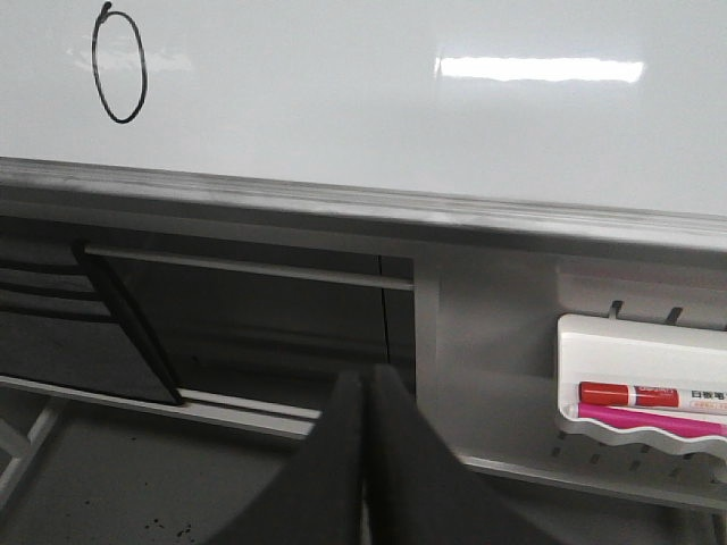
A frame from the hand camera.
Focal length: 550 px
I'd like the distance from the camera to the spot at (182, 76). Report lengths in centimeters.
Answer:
34 centimeters, roughly.
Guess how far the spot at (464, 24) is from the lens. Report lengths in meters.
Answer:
I'd say 0.29 meters.
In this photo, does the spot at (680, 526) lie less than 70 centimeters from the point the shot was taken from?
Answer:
no
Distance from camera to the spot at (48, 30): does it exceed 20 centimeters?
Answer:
yes
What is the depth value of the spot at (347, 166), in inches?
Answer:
Somewhere near 13 inches.
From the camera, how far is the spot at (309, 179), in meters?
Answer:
Looks like 0.34 meters.
